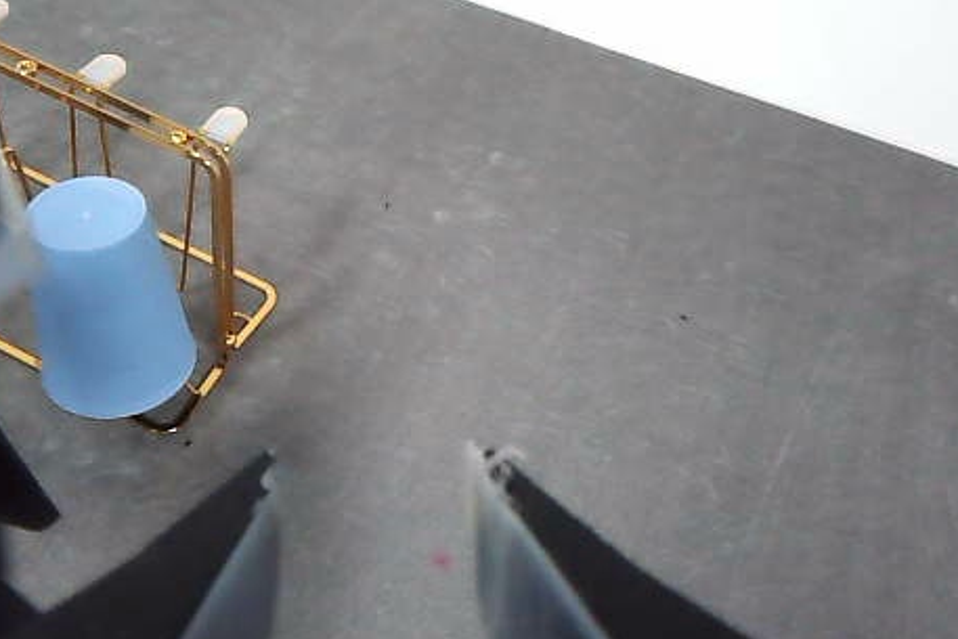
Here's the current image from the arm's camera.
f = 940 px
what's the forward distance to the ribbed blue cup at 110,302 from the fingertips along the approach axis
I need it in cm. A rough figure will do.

Approximately 30 centimeters.

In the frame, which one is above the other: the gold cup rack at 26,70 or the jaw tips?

The gold cup rack at 26,70 appears above the jaw tips in the frame.

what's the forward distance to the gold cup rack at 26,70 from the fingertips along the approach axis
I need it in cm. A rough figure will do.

Approximately 36 centimeters.

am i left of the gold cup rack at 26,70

No.

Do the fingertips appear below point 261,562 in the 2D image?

No.

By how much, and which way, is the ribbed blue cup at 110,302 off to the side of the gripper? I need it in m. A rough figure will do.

My estimate is 0.13 meters left.

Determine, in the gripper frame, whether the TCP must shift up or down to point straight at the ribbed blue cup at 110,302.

It's down in the gripper's frame.

